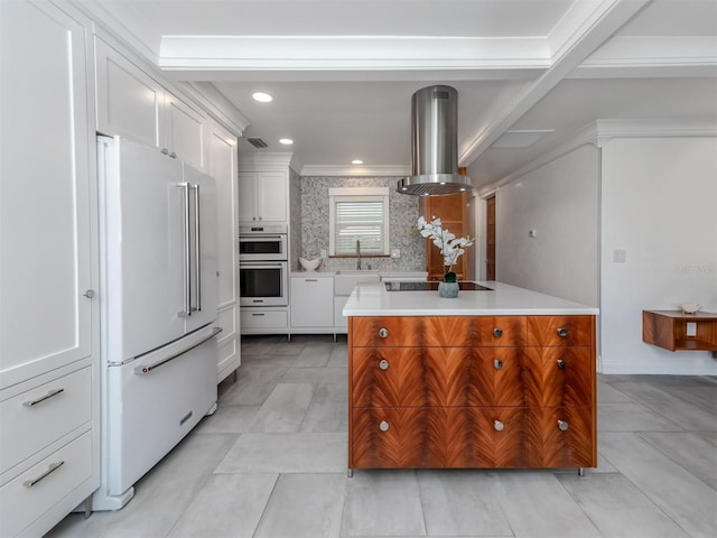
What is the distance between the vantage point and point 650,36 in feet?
6.61

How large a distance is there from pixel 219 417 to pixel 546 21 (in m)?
3.25

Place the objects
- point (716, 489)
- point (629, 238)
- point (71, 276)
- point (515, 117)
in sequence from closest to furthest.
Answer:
1. point (71, 276)
2. point (716, 489)
3. point (515, 117)
4. point (629, 238)

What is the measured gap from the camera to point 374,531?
145 cm

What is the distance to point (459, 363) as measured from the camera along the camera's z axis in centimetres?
175

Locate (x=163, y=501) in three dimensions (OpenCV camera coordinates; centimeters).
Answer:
(-93, 110, 164)

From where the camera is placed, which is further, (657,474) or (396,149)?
(396,149)

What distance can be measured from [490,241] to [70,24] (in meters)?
6.38

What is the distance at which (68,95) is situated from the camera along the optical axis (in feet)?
4.71

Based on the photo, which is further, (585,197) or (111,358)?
(585,197)

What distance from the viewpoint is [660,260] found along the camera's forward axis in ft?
10.8

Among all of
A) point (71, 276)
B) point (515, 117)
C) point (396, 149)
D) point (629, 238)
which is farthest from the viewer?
point (396, 149)

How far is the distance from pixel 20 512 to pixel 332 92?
2.82m

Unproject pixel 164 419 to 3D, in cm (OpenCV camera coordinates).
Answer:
(-106, 82, 188)

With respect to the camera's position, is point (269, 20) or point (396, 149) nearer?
point (269, 20)

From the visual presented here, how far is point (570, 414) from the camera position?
1.74 m

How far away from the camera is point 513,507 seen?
1.59m

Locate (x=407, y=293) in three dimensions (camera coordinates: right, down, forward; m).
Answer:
(0.34, 0.17, 2.39)

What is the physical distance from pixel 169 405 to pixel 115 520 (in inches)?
20.9

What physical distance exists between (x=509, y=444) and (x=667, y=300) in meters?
2.70

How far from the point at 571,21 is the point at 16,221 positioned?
2662 mm

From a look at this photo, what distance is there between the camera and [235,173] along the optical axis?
125 inches

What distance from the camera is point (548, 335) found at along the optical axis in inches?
68.5
